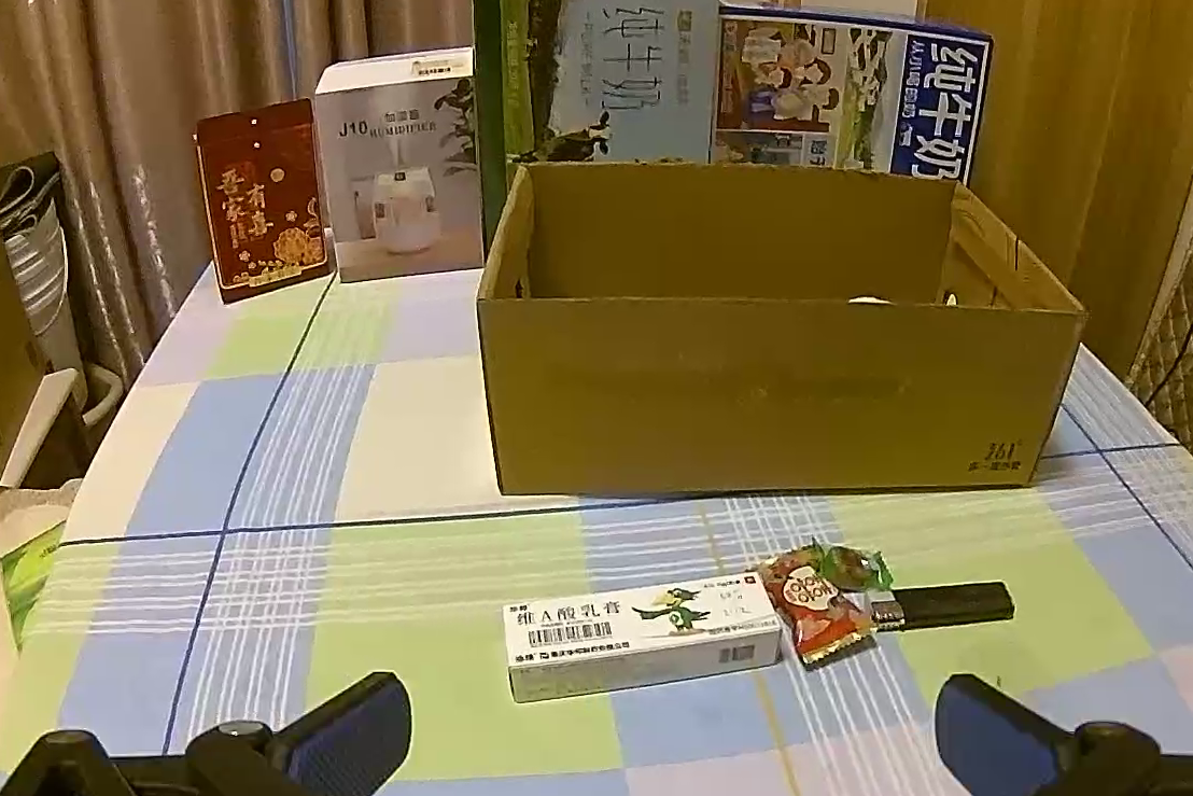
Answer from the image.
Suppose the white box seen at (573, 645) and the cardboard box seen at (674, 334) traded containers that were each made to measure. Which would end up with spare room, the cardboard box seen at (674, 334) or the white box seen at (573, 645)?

The white box

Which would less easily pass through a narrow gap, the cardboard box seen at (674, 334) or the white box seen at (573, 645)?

The cardboard box

